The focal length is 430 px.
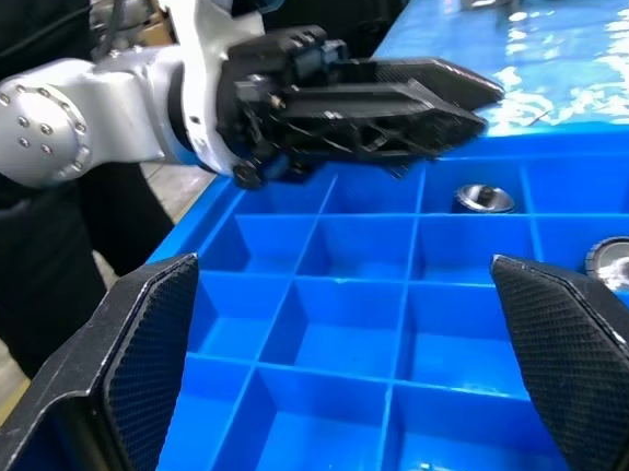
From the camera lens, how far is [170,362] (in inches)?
3.05

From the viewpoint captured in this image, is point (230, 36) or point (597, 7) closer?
point (230, 36)

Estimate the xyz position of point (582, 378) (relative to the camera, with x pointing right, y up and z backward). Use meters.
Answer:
(0.045, -0.024, -0.073)

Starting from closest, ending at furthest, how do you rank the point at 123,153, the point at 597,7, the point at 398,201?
the point at 123,153, the point at 398,201, the point at 597,7

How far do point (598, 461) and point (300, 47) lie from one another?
0.499ft

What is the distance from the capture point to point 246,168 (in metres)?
0.17

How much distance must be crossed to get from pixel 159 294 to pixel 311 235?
6.57 inches

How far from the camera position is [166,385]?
0.07 meters

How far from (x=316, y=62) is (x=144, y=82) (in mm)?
77

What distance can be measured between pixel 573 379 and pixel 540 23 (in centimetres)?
63.5

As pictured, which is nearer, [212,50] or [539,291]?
[539,291]

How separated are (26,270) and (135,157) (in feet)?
1.15

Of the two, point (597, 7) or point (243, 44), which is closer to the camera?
point (243, 44)

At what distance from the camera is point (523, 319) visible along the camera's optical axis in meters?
0.09

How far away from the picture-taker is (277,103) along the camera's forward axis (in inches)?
6.30

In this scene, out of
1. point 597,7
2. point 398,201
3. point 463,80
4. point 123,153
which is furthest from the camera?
point 597,7

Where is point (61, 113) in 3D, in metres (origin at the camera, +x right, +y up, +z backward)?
(-0.120, 0.058, -0.196)

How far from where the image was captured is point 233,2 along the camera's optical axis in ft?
0.58

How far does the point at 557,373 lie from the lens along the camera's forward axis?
80 millimetres

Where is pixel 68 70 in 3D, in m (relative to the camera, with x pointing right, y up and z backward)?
(-0.119, 0.080, -0.200)

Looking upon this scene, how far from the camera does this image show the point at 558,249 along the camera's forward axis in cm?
21.0

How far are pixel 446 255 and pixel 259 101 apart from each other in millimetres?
132

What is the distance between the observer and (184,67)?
7.16 inches
